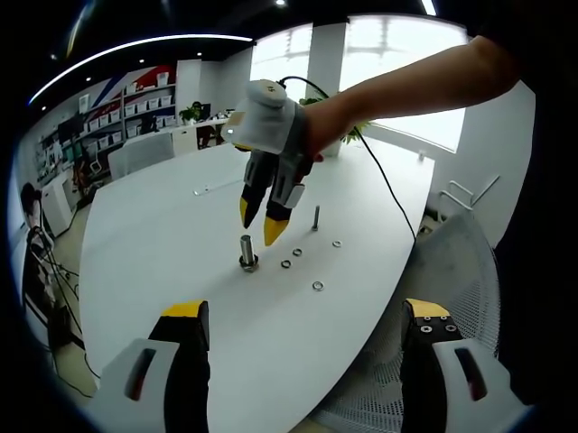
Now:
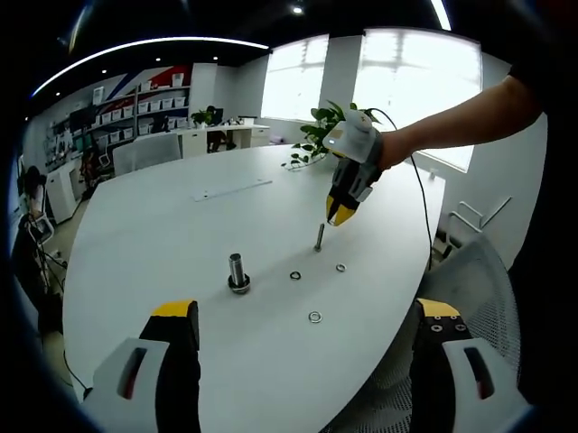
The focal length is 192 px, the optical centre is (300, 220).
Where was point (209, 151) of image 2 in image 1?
[199, 147]
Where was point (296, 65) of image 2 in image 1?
[281, 55]
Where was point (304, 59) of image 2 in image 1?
[289, 49]
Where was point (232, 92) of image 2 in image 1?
[218, 86]
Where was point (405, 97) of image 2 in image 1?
hidden
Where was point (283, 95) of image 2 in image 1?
hidden
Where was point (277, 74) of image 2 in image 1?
[262, 65]
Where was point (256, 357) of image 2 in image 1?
[271, 325]
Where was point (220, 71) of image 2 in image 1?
[205, 67]
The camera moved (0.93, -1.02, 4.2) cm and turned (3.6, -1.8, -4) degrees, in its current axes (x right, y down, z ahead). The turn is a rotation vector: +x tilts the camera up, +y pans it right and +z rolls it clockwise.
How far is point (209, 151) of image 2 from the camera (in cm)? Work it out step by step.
Same point in image 1: (199, 147)
Lens distortion: too large to triangulate
Estimated depth ≈ 310.6 cm
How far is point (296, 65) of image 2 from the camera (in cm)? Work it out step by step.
Same point in image 1: (281, 55)
Lens distortion: too large to triangulate
Estimated depth ≈ 290.1 cm
